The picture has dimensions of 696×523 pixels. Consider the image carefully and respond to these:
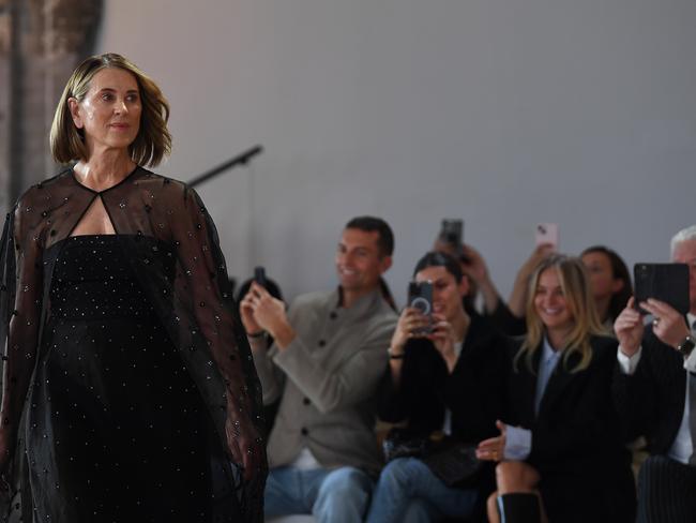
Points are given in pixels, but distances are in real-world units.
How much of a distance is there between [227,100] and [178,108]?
54 cm

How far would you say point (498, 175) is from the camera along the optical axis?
41.1ft

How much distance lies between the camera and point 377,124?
13461mm

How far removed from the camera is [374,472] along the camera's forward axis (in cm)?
925

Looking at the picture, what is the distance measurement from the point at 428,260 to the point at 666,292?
1.77 metres

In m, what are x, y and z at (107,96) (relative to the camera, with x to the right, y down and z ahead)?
(-0.56, -0.39, 5.68)

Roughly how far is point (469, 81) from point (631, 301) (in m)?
5.01

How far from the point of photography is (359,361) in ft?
30.6

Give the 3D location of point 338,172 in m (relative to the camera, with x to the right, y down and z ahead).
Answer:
(-0.05, -0.51, 13.80)

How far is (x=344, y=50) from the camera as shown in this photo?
13750 millimetres

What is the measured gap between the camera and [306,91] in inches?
554

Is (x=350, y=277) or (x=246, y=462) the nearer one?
(x=246, y=462)

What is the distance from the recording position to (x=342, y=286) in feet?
32.7

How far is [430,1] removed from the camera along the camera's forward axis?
1314 cm

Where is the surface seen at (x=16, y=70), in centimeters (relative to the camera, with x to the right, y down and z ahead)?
(-219, -126, 1600)

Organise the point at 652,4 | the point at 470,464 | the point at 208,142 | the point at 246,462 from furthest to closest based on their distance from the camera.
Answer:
the point at 208,142 → the point at 652,4 → the point at 470,464 → the point at 246,462

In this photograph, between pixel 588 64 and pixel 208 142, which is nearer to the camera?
pixel 588 64

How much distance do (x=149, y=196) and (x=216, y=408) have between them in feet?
1.70

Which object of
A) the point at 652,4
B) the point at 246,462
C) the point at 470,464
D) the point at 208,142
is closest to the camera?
the point at 246,462

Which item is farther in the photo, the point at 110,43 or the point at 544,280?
the point at 110,43

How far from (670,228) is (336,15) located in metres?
3.16

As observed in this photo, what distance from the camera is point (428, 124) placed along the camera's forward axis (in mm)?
13055

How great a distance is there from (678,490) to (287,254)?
709cm
